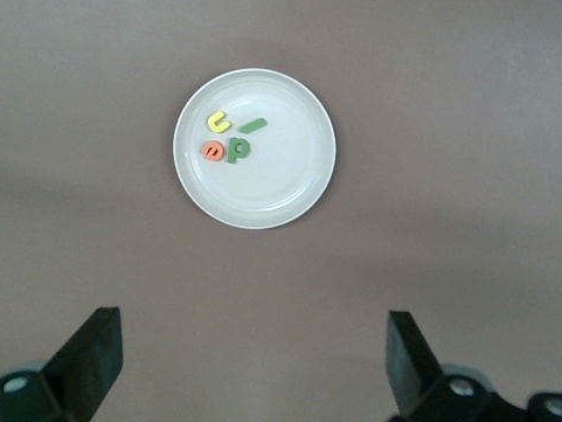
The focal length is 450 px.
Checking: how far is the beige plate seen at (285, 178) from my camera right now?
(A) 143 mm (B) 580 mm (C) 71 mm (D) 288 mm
(B)

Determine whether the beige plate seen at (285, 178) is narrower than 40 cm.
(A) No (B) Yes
(B)

